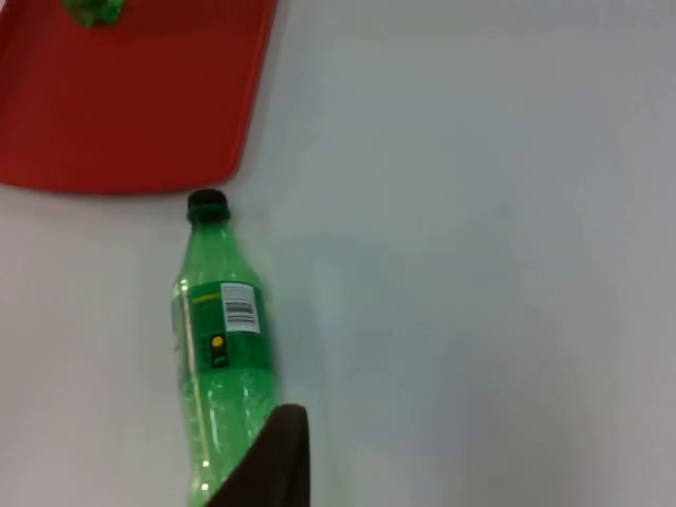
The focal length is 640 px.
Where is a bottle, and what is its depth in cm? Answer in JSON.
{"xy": [224, 348], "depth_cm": 38.8}
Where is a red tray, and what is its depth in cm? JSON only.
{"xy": [132, 106], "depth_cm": 54.2}
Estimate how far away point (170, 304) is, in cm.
46.5
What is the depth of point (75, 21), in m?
0.590
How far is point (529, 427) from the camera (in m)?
0.408
